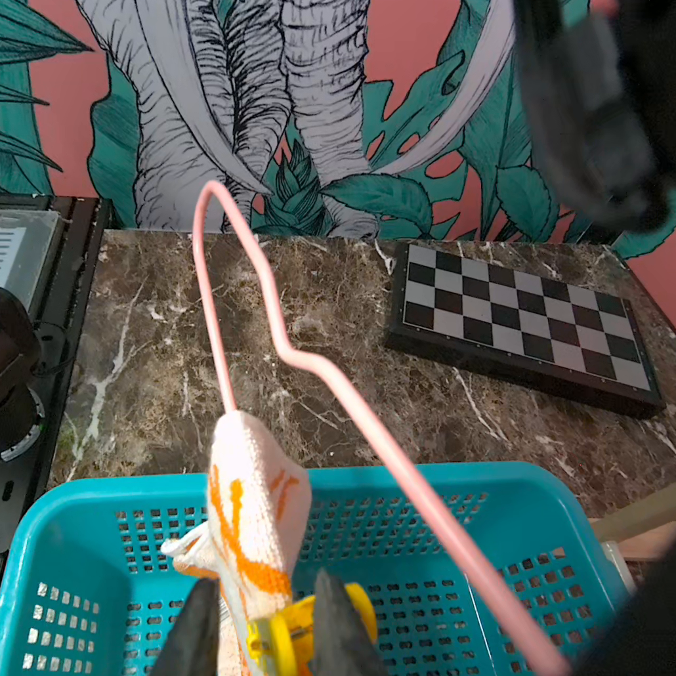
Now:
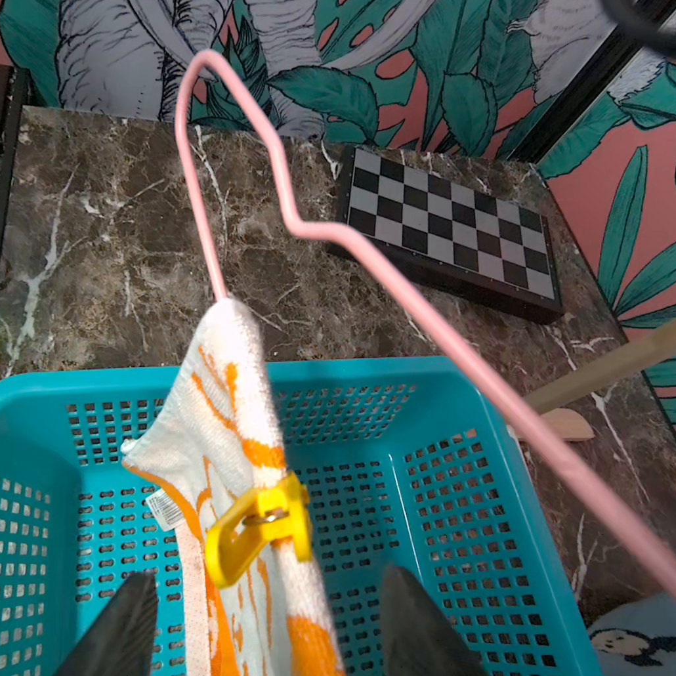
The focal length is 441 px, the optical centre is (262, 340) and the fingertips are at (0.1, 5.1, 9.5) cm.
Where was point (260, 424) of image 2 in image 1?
[267, 545]
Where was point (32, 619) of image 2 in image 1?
out of view
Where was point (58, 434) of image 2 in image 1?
[108, 541]
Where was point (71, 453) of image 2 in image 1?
[121, 560]
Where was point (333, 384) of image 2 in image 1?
[387, 493]
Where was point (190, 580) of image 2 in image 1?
out of view
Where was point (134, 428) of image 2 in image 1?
[181, 536]
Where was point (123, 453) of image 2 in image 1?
[170, 562]
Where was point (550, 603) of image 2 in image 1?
out of view
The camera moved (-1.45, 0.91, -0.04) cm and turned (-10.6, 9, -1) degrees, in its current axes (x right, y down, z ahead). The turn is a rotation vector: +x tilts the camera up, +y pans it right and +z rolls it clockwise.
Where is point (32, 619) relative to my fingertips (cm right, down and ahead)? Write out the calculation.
In image 1: out of view, so can't triangulate
Estimated depth ≈ 26.4 cm
Right of the camera ≈ -13.8 cm
Down from the camera ≈ 15.6 cm
Offset = (right, down, depth) - fingertips = (-13.8, 15.6, 26.4) - (0.1, 5.1, 9.5) = (-13.9, 10.5, 16.9) cm
Would the fingertips close on that exact spot? no
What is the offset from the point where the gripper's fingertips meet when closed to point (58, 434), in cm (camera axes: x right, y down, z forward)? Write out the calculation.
In image 1: (108, 541)
Lens distortion: small
Corrected for the turn = (108, 541) rotated by (10.6, -9, 1) degrees = (35, 456)
Shift in x = 35 - 58 = -23 px
Pixels from centre = 35 - 262 = -227 px
Depth = (focal length × move right - pixels from centre × move ahead) / shift = (441 × (-1.45) - (-227) × (-0.04)) / (-23) = (-639.45 - 9.08) / (-23) = -648.53 / (-23) = 28.2 cm
Right of the camera ≈ -13.1 cm
Down from the camera ≈ 5.6 cm
Offset = (right, down, depth) - fingertips = (-13.1, 5.6, 28.2) - (0.1, 5.1, 9.5) = (-13.2, 0.5, 18.7) cm
Would the fingertips close on that exact spot? no
